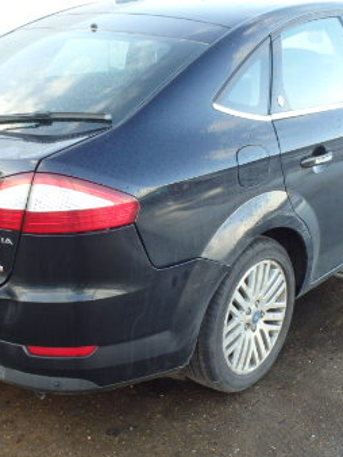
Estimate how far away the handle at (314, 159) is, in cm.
264.4
